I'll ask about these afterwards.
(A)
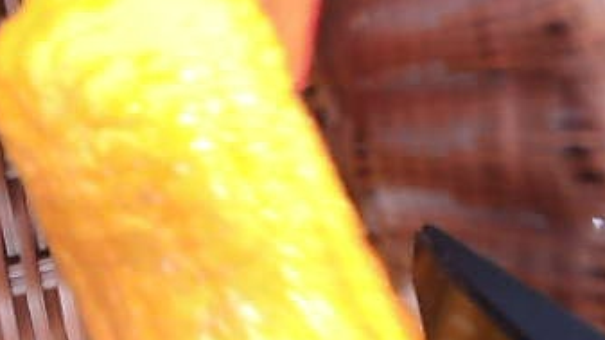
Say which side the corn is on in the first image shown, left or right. left
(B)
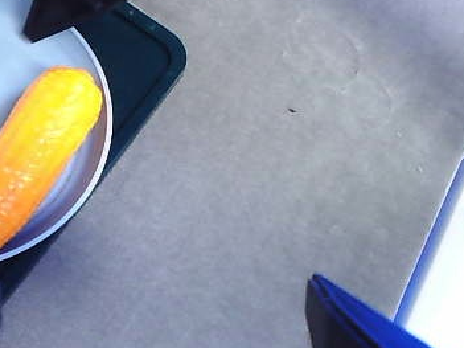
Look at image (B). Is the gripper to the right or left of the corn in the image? right
